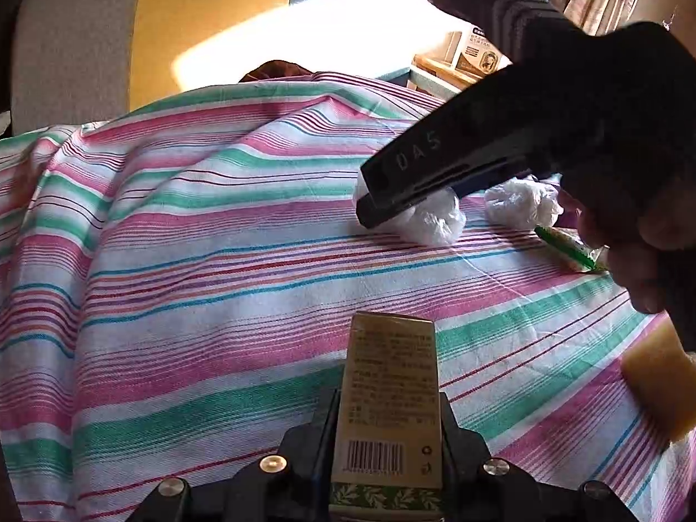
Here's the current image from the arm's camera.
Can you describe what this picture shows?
A black gripper holds a small tan carton with a barcode over a striped cloth, with crumpled white items, a green-edged packet and a hand holding a black device nearby.
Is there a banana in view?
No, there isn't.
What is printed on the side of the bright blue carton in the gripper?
The carton is tan, not bright blue; it has small text, a barcode and a leafy green band.
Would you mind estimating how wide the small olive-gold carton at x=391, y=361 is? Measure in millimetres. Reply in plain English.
Maybe 28 mm.
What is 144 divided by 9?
144 divided by 9 is 16.
